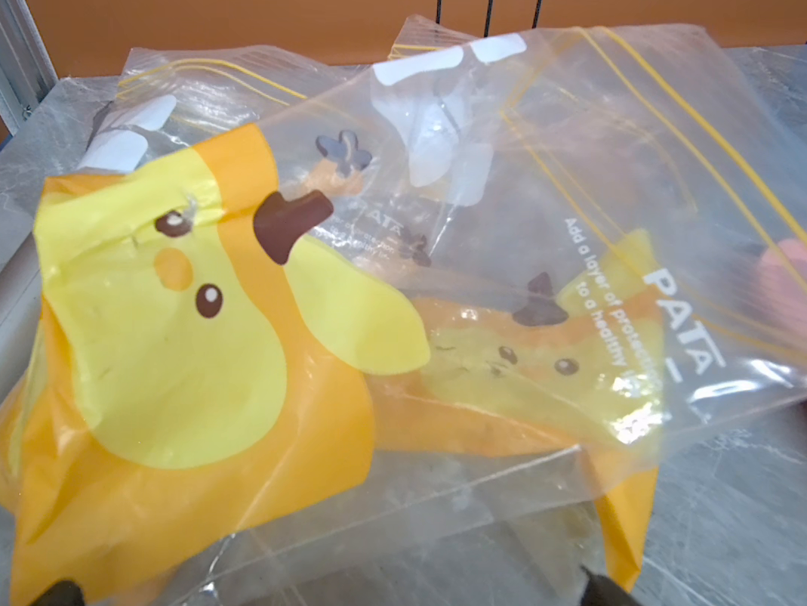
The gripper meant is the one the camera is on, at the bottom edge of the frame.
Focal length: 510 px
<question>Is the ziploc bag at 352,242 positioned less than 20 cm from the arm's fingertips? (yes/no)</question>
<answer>Yes</answer>
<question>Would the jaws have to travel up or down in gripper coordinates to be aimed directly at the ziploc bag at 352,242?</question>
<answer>Up</answer>
